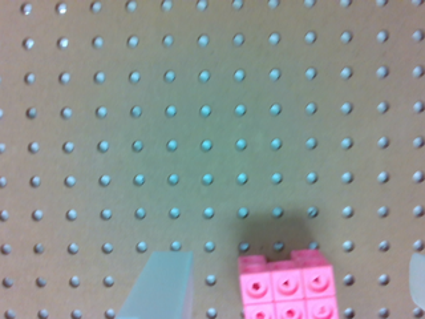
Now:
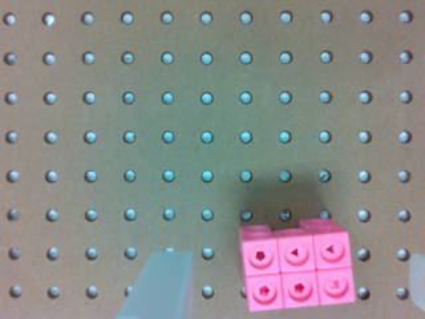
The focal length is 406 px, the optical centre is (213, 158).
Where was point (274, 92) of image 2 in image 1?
[266, 139]
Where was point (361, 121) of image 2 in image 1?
[344, 164]
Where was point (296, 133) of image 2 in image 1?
[287, 175]
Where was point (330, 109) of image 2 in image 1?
[315, 154]
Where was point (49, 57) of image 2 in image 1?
[70, 111]
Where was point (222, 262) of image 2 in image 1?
[223, 288]
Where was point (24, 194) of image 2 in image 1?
[49, 231]
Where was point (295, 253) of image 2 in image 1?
[286, 283]
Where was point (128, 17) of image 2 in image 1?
[138, 76]
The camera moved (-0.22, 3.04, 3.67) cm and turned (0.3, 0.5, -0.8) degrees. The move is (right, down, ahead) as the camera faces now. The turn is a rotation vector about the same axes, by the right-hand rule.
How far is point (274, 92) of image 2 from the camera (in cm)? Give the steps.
In image 1: (266, 139)
Lens distortion: small
Corrected for the turn = (266, 139) rotated by (-0.3, -0.5, 0.8) degrees = (263, 142)
Shift in y = 142 - 92 = 50 px
Pixels from centre = 142 - 158 = -16 px
Depth = (focal length * move down - pixels from centre * move ahead) / shift = (406 * 3.04 - (-16) * 3.67) / 50 = (1234.24 - (-58.72)) / 50 = 1292.96 / 50 = 25.9 cm
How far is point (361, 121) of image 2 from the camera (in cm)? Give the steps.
In image 1: (344, 164)
Lens distortion: small
Corrected for the turn = (344, 164) rotated by (-0.3, -0.5, 0.8) degrees = (340, 168)
Shift in y = 168 - 121 = 47 px
Pixels from centre = 168 - 158 = 10 px
Depth = (focal length * move down - pixels from centre * move ahead) / shift = (406 * 3.04 - 10 * 3.67) / 47 = (1234.24 - 36.7) / 47 = 1197.54 / 47 = 25.5 cm
